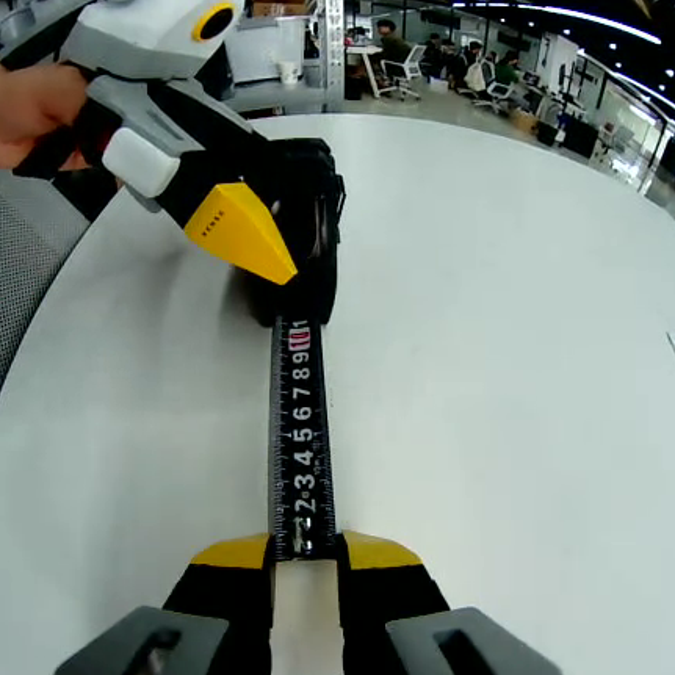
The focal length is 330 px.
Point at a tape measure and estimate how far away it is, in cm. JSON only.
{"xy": [304, 525], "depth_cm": 11.5}
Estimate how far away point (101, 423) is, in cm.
15.8
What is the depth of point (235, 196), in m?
0.11
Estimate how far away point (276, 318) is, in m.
0.17
